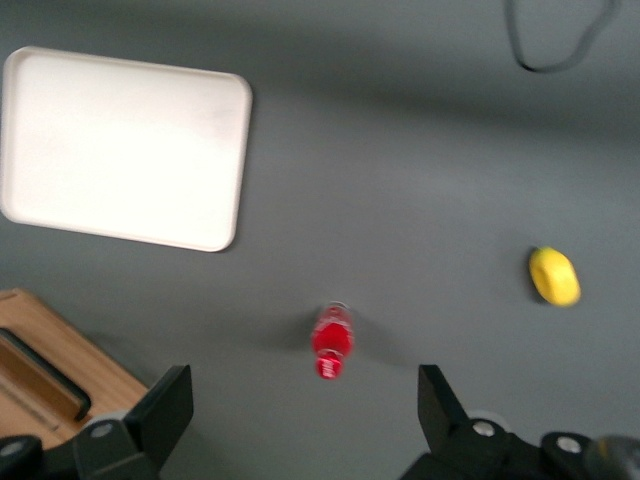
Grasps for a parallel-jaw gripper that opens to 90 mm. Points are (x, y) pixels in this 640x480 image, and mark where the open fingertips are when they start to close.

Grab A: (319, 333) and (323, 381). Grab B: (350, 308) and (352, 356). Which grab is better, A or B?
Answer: A

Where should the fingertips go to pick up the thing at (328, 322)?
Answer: [[298, 360], [354, 338]]

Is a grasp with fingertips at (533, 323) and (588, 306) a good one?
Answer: No

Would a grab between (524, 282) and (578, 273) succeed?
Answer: Yes

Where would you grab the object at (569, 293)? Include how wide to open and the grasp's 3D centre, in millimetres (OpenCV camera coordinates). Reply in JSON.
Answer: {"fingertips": [[522, 285], [578, 268]], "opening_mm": 84, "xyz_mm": [332, 53, 563]}

